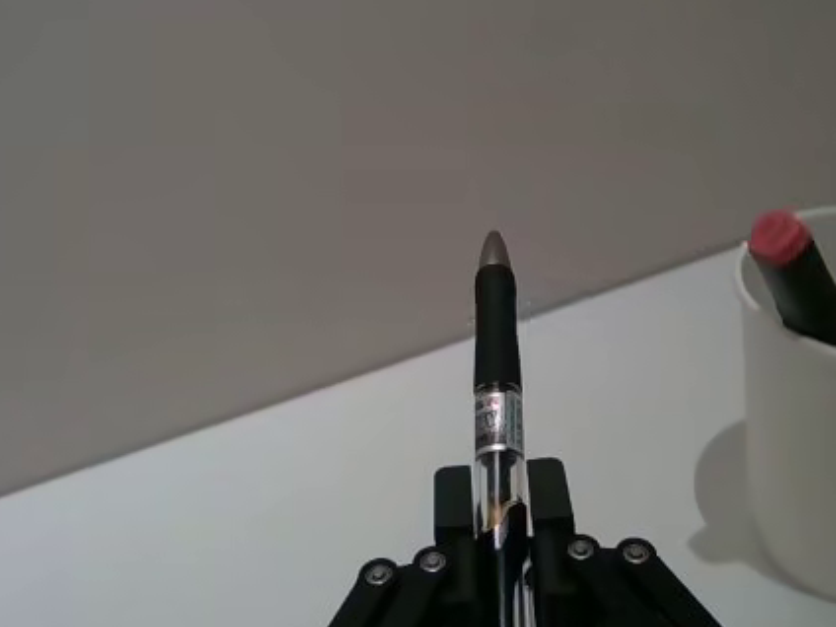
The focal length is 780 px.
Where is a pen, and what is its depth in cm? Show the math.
Location: (495, 377)
Endpoints: (477, 439), (524, 437)
Span in the image = √((524 - 477)² + (439 - 437)²) = 47 px
Actual span ≈ 1.1 cm
Depth = focal length · actual span / span in the image = 780 · 1.1 / 47 = 18.3 cm
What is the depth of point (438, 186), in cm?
36.3
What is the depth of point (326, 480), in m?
0.327
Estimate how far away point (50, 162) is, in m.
0.289
